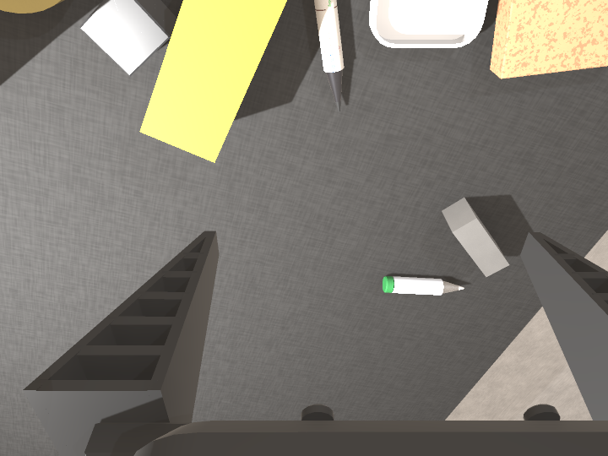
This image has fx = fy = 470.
How far must I push the gripper forward so the fingertips line up with the marker @ (417, 285)? I need it in m.

0.253m

Relative to my fingertips, how far to the side is the block @ (475, 237)? I need it in m.

Right: 0.138m

the block @ (209, 71) less than 0.5m from the end effector fingertips

Yes

Question for the scene: gripper goes 0.11m ahead in its facing direction — is the block @ (475, 237) still beyond it?

Yes

Is the block @ (130, 30) less than 0.5m from where the fingers end?

Yes

Robot, is the marker @ (330, 45) under 0.5m from your finger tips?

Yes

How far should the hand move laterally to line up with the marker @ (417, 285)? I need it in m.

Right: 0.101m

left or right of the gripper, the surface at (541, 166)?

Right

